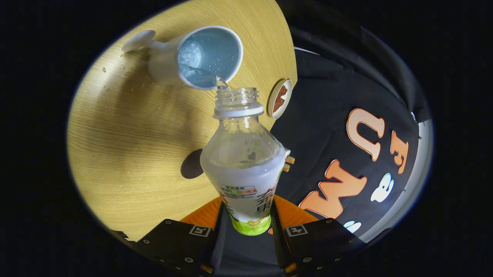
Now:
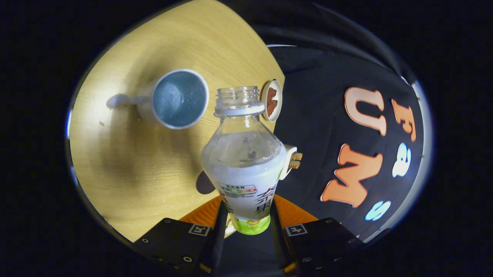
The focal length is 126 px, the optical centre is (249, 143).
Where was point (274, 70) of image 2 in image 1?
[291, 70]
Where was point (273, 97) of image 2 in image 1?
[282, 96]
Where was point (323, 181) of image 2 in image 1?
[305, 190]
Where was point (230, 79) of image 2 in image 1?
[253, 64]
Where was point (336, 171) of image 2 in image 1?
[320, 183]
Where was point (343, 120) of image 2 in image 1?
[341, 137]
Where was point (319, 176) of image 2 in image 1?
[304, 184]
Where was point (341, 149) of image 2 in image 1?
[330, 164]
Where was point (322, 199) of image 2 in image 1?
[300, 207]
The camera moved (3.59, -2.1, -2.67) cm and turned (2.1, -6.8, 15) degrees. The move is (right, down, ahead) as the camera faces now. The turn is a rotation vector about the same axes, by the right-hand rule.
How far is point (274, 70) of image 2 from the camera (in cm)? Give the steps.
In image 1: (291, 70)
Lens distortion: too large to triangulate
Depth by eye ≈ 53.0 cm
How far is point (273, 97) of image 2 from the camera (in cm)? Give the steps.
In image 1: (282, 96)
Lens distortion: too large to triangulate
Depth by eye ≈ 53.5 cm
